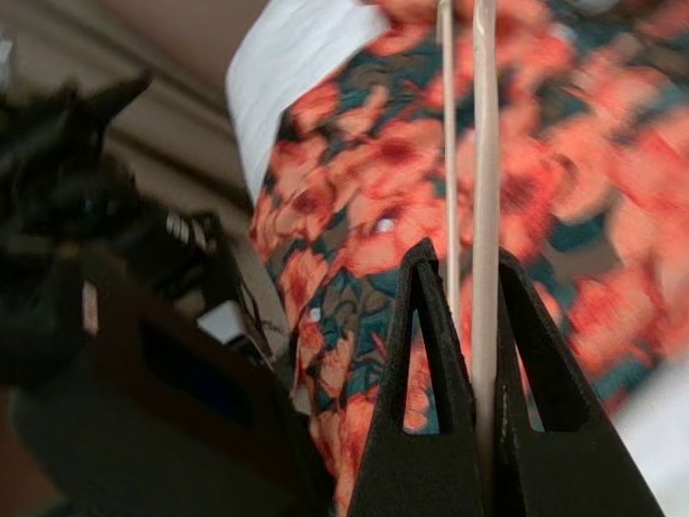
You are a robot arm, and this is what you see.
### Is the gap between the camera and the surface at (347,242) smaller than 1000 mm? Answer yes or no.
Yes.

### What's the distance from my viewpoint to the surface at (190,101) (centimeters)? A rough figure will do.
165 cm.

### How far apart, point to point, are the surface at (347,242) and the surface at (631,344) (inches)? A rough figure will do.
12 in.

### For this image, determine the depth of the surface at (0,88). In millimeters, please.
621 mm.

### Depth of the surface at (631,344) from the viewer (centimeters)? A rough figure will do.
29 cm.

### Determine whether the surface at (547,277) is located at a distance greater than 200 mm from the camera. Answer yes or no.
Yes.

